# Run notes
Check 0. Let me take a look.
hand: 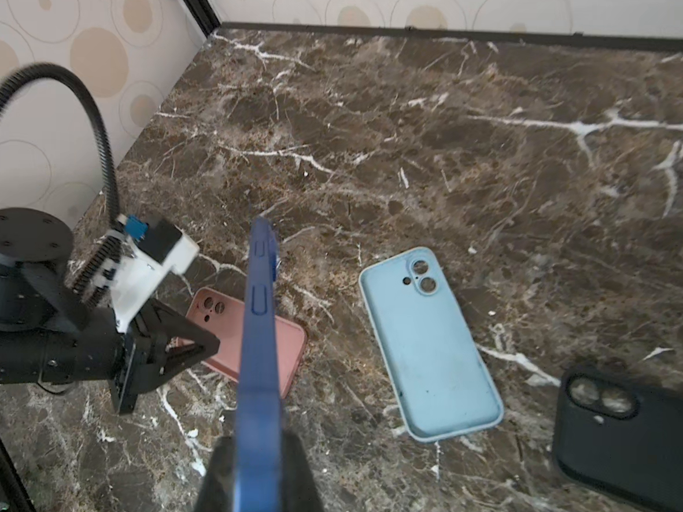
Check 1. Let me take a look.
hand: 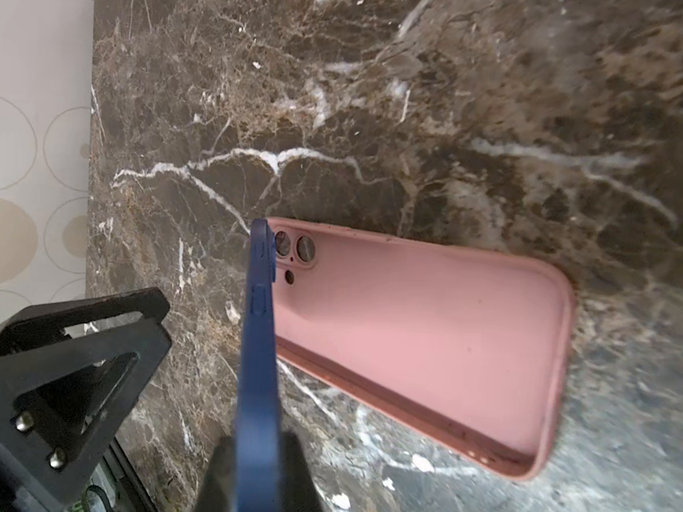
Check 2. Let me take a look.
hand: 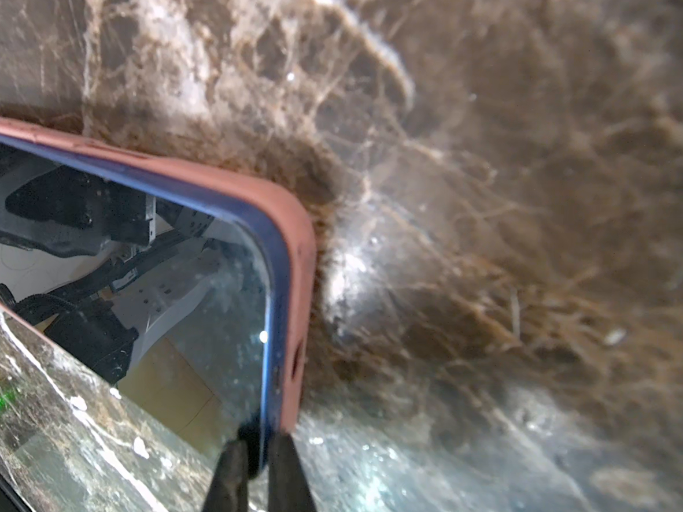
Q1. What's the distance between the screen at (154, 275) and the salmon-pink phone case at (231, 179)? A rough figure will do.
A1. Roughly 0.03 metres in a straight line.

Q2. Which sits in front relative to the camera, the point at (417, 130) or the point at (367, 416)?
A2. I'd say the point at (417, 130).

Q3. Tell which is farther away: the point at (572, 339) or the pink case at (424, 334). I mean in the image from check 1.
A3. The pink case at (424, 334).

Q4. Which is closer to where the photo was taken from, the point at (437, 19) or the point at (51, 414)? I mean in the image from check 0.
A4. It's the point at (51, 414).

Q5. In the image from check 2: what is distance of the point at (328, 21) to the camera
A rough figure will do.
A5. The camera is 0.07 metres from the point at (328, 21).

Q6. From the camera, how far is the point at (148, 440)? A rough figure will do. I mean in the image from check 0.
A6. Estimated at 0.40 metres.

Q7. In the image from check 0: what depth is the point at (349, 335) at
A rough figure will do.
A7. Close to 0.39 metres.

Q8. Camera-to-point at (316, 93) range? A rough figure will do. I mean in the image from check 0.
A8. Its depth is about 0.54 metres.

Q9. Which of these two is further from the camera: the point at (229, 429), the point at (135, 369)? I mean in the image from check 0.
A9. the point at (229, 429)

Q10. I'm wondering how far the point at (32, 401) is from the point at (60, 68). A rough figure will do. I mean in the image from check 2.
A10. Roughly 0.17 metres in a straight line.

